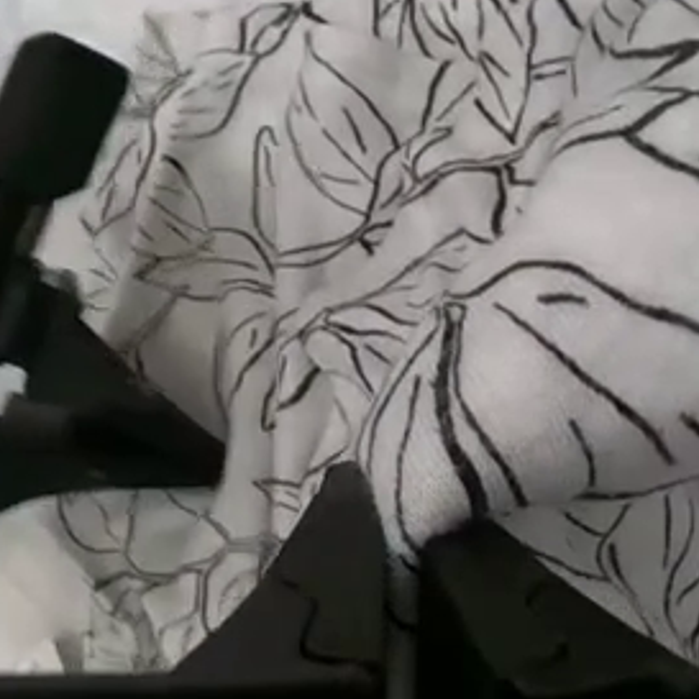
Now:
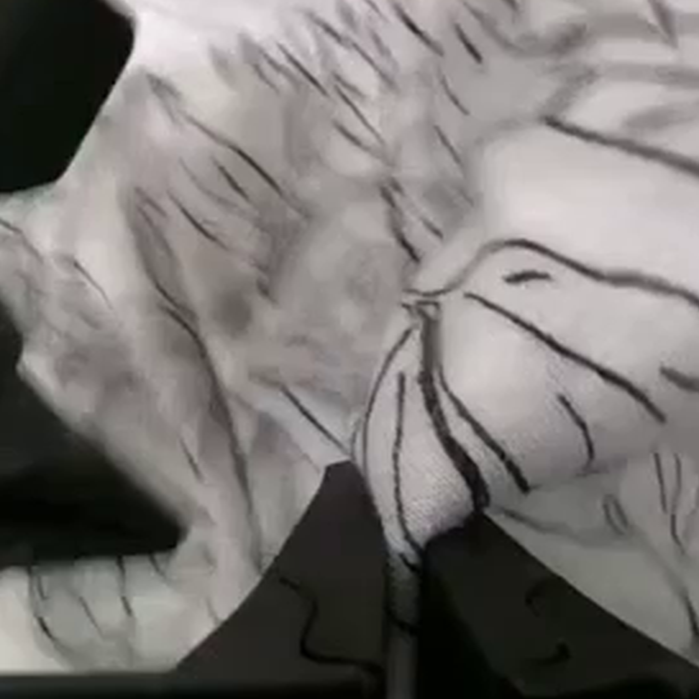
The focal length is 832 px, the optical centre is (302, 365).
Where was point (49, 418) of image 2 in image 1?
moved
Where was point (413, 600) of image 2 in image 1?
on the gripper
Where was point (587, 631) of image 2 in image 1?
on the gripper
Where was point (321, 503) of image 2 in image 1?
on the gripper
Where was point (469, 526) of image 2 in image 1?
on the gripper
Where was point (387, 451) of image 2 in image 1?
moved
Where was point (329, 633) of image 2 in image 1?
on the gripper
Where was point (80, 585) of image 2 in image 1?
hidden
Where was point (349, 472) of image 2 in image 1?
on the gripper
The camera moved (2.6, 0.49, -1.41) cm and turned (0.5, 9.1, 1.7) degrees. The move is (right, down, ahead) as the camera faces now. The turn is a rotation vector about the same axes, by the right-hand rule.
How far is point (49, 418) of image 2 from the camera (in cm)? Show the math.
Same point in image 1: it moved, so can't triangulate
Depth ≈ 17.0 cm
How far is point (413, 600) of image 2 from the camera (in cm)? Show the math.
Same point in image 1: it moves with the camera, so can't triangulate
Depth ≈ 8.6 cm
